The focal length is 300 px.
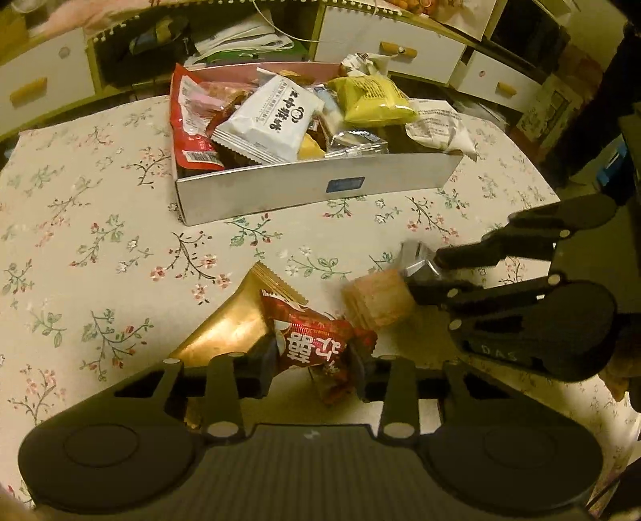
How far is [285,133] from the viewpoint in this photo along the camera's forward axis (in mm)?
185

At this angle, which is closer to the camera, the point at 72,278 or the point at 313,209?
the point at 72,278

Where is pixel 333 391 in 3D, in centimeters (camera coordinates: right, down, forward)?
(1.1, 5.7, 13.8)

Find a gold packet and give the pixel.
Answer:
(230, 325)

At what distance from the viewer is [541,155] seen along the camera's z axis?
905mm

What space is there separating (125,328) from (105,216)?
0.315 ft

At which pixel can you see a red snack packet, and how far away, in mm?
(317, 341), 139 mm

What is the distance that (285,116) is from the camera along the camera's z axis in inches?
7.29

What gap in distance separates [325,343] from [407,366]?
0.054 m

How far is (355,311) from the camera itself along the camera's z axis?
0.181 metres

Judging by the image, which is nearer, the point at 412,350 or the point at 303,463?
the point at 303,463

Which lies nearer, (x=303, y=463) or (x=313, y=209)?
(x=303, y=463)

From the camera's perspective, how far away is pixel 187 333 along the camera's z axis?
0.162 meters

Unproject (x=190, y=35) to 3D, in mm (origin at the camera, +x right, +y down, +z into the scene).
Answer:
(-304, -601, 523)

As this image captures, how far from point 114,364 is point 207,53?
685 millimetres

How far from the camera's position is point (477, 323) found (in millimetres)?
126

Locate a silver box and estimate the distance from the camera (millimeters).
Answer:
[317,188], 216 millimeters

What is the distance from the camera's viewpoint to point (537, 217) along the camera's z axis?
150 millimetres

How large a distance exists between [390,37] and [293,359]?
0.817 metres

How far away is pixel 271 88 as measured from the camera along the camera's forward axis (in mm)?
180
